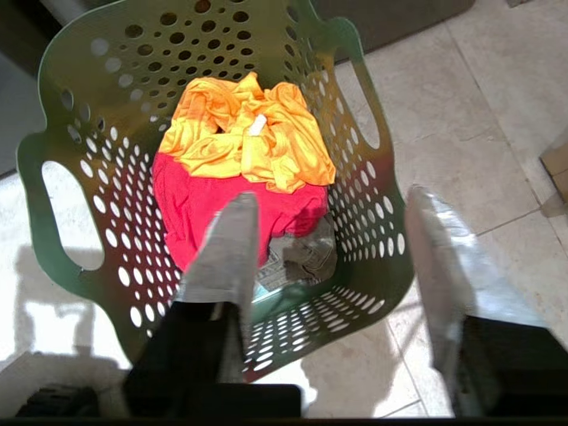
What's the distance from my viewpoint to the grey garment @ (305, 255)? approximately 22.6 inches
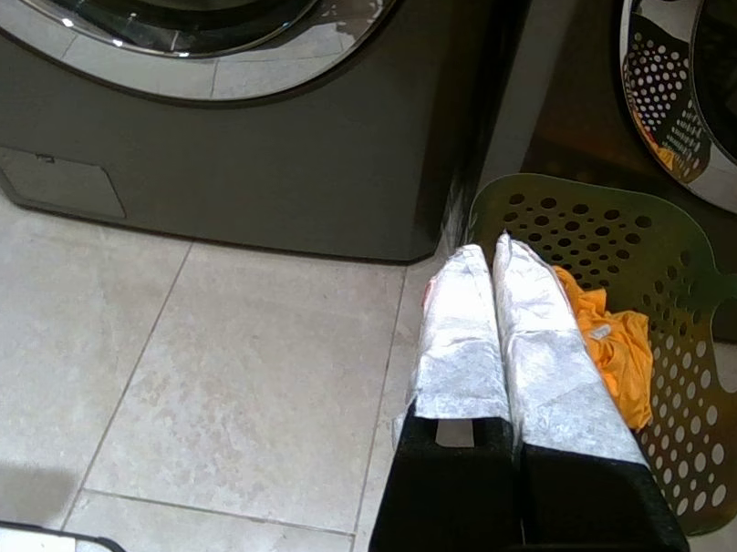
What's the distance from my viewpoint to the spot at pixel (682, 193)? approximately 25.8 inches
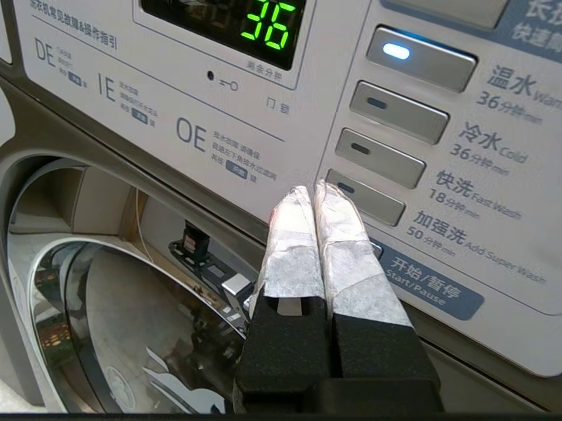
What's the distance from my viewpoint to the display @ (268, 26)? approximately 5.0 inches
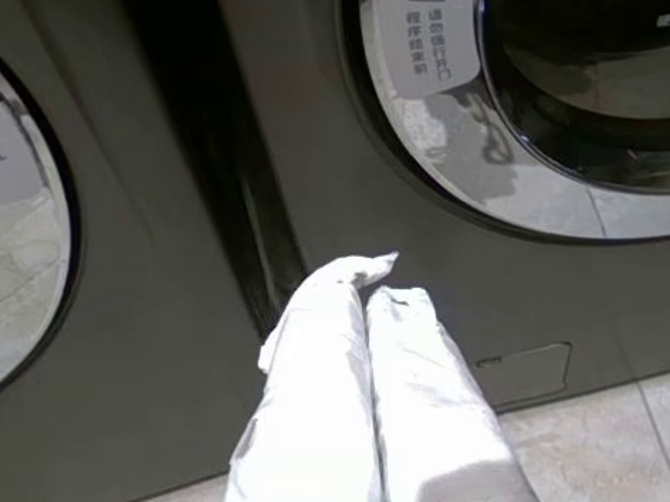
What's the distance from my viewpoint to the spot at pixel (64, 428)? approximately 33.8 inches
